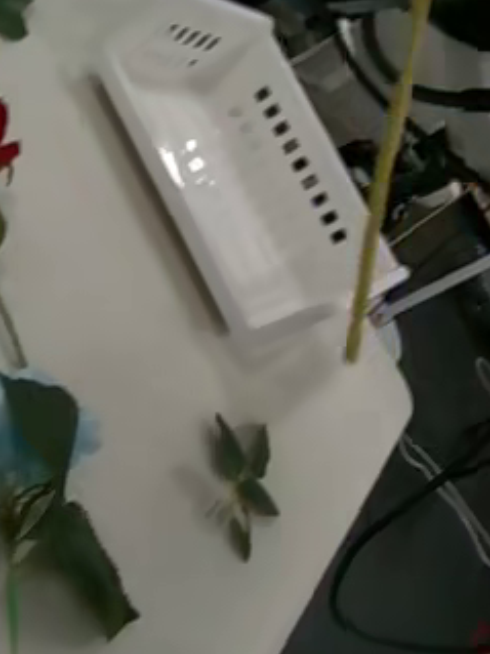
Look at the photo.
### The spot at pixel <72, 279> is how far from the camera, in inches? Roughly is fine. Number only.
25

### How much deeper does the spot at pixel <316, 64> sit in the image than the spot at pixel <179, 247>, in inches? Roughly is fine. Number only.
49

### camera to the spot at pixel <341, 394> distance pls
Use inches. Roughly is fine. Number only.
38

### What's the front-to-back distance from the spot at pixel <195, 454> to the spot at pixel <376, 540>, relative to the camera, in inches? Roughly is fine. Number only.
72

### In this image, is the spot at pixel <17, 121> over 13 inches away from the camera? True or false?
True.

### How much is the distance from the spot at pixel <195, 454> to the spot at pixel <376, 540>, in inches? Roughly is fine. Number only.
77

